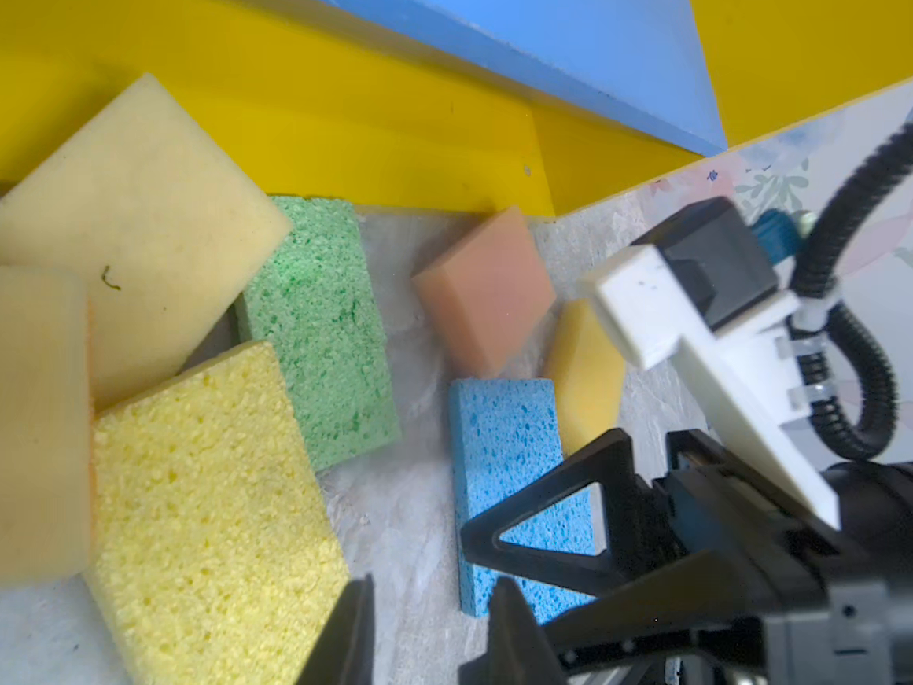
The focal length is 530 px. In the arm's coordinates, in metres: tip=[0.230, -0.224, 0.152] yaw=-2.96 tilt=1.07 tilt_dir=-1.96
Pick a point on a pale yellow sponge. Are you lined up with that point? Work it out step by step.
Pale yellow sponge: pixel (215, 576)
Spot straight below the gripper: (174, 571)
Gap right in the image: about 0.014 m
Gap up in the image: about -0.003 m
Image right, in the arm's axes = (cos(yaw), sin(yaw)) = (cos(-2.96), sin(-2.96)) = (-0.984, -0.181)
Image up, in the arm's axes = (-sin(yaw), cos(yaw)) = (0.181, -0.984)
Move = gap right * image right + gap up * image up = 0.014 * (-0.984, -0.181) + (-0.003) * (0.181, -0.984) = (-0.014, 0.000) m
Goal = tip + move = (0.230, -0.224) + (-0.014, 0.000) = (0.216, -0.224) m
Length of the move = sqrt((-0.014)^2 + 0.000^2) = 0.014 m
Lined up (within 0.02 m)? 0.014 < 0.02, so yes
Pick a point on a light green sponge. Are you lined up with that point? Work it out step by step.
Light green sponge: pixel (310, 298)
Spot straight below the gripper: (174, 571)
Gap right in the image: about 0.046 m
Gap up in the image: about 0.101 m
Image right, in the arm's axes = (cos(yaw), sin(yaw)) = (cos(-2.96), sin(-2.96)) = (-0.984, -0.181)
Image up, in the arm's axes = (-sin(yaw), cos(yaw)) = (0.181, -0.984)
Move = gap right * image right + gap up * image up = 0.046 * (-0.984, -0.181) + 0.101 * (0.181, -0.984) = (-0.027, -0.108) m
Goal = tip + move = (0.230, -0.224) + (-0.027, -0.108) = (0.203, -0.332) m
Length of the move = sqrt((-0.027)^2 + (-0.108)^2) = 0.111 m
Lined up (within 0.02 m)? 0.111 >= 0.02, so no
